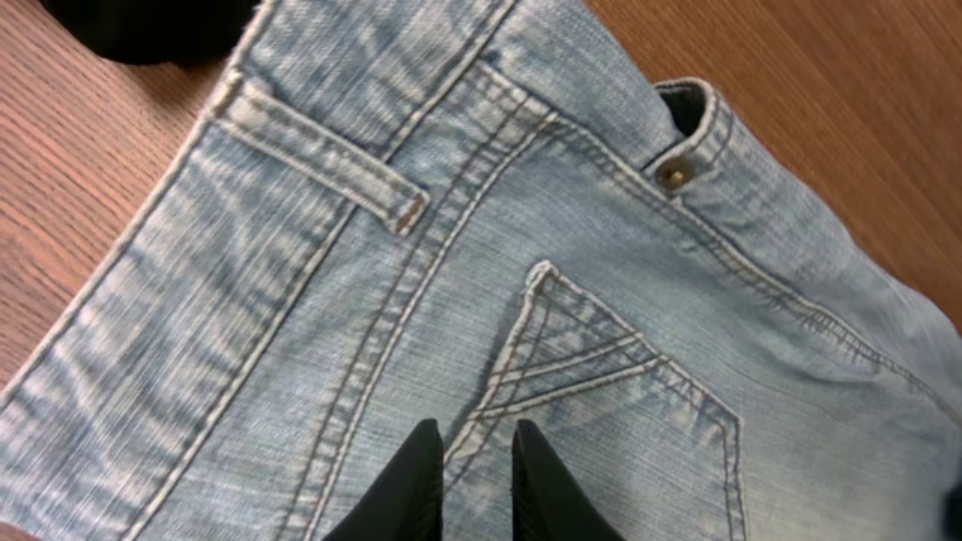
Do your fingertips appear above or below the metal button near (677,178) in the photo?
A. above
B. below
B.

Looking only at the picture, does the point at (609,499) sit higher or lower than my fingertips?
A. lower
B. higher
A.

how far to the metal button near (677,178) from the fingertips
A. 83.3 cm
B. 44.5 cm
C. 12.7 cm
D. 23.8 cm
C.

